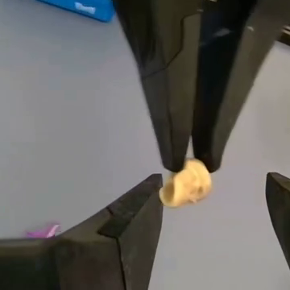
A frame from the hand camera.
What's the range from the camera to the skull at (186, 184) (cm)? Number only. 9.0
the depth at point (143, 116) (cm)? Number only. 28.8
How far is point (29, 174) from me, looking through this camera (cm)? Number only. 23.8
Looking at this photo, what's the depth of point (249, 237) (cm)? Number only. 26.2
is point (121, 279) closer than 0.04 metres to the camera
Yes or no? No.
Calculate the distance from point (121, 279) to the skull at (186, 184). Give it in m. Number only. 0.038
